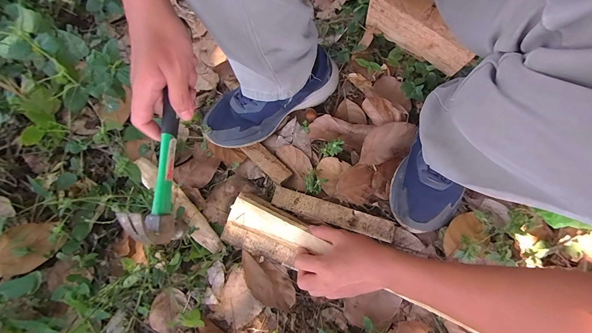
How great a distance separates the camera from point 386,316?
41.6cm

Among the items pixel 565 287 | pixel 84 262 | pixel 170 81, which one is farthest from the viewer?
pixel 84 262

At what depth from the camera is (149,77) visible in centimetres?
27.0

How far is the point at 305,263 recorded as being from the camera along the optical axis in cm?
36.5

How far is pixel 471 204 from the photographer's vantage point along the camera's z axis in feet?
1.578

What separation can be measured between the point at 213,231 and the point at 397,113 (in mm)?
395

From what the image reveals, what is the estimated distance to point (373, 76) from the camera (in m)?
0.554

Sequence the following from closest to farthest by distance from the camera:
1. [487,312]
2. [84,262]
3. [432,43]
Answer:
[487,312]
[84,262]
[432,43]

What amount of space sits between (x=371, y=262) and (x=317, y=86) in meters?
0.323

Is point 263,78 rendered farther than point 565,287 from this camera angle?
Yes

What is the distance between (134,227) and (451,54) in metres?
0.549

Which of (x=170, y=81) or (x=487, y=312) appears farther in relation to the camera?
(x=170, y=81)

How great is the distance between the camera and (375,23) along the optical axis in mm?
530

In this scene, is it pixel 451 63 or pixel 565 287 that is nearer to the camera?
pixel 565 287

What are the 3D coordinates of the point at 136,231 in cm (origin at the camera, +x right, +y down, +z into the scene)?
(-15.8, 6.5, 26.3)

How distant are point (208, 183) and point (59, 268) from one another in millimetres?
280

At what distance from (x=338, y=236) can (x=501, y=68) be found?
0.922 ft

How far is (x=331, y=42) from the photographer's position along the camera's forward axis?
23.36 inches

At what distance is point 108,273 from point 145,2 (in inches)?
17.11

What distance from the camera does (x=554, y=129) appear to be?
0.127 metres

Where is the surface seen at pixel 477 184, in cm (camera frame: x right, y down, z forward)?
(16.8, 1.7, 24.5)

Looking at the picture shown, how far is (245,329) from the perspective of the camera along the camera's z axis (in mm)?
428

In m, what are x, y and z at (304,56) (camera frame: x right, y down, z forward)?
(0.014, -0.178, 0.428)
